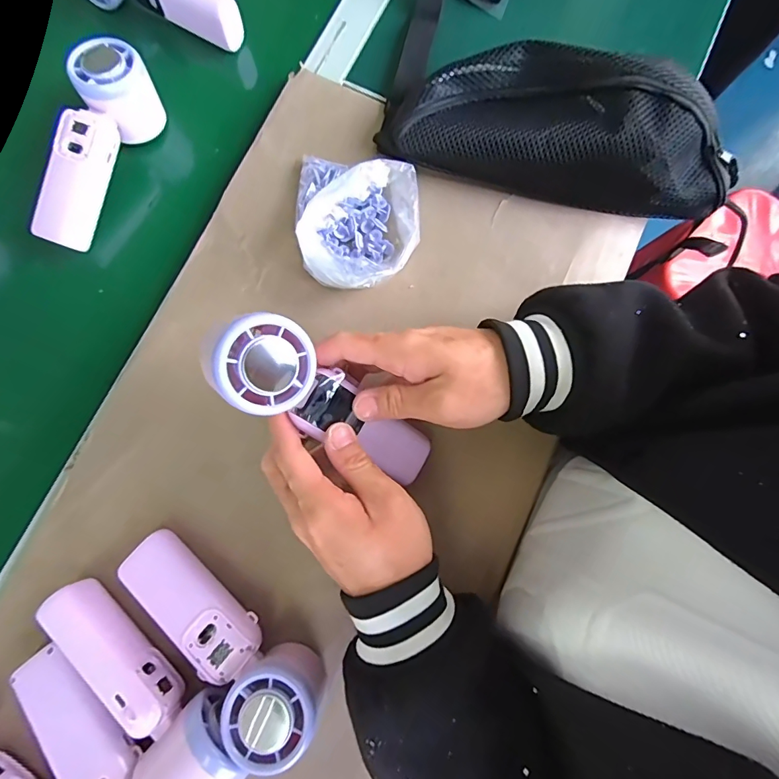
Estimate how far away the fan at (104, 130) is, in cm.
36.3
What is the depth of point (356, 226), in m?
0.342
